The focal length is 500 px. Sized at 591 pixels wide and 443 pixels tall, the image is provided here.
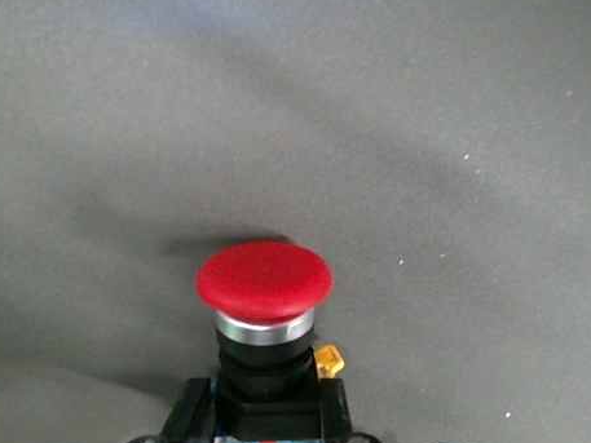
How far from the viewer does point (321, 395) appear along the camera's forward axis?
14.5 centimetres

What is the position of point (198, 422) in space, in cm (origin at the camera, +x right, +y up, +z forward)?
(-2.7, -5.6, 13.6)

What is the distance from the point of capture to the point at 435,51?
14.7 centimetres

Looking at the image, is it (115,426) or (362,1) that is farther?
(115,426)

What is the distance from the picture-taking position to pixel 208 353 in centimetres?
17.0

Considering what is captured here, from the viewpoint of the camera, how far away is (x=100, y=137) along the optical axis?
14.4cm

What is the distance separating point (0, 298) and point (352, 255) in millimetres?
112

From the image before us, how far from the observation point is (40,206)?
0.485 ft

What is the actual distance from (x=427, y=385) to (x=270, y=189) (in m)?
0.10

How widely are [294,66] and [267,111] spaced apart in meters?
0.01

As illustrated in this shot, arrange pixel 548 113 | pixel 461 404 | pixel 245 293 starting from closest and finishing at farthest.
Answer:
pixel 245 293
pixel 548 113
pixel 461 404

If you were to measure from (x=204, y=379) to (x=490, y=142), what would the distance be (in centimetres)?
11.7

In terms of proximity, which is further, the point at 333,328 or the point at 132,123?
the point at 333,328

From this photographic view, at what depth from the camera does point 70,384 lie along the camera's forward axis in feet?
0.55

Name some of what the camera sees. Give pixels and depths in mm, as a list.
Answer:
- red button (263, 283): 135 mm

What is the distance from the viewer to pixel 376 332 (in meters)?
0.17

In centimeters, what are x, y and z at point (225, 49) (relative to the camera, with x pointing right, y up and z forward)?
(-1.9, 4.8, 14.1)

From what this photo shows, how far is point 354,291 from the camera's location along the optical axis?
0.17 m
